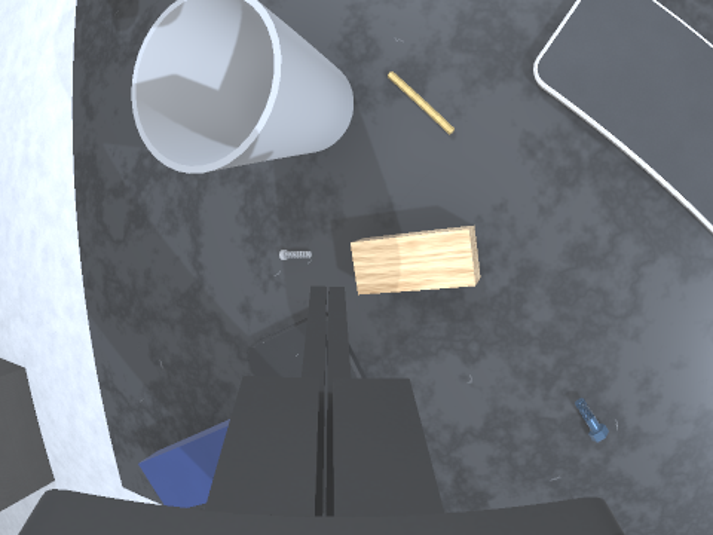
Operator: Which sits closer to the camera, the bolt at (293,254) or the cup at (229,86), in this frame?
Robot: The cup
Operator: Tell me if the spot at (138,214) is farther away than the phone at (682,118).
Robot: Yes
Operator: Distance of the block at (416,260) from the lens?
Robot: Around 242mm
